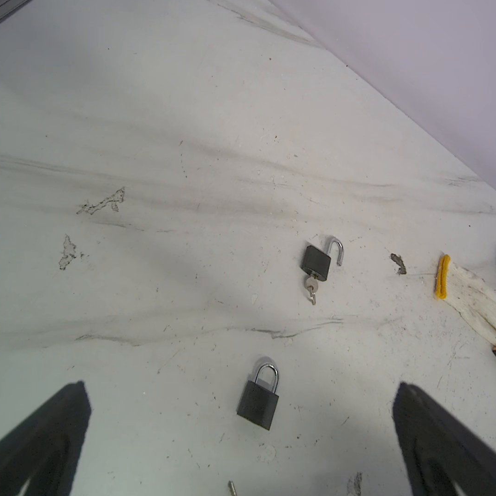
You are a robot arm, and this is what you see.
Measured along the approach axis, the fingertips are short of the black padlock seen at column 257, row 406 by 0.120 m.
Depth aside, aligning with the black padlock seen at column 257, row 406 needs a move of 0.013 m right and 0.172 m down.
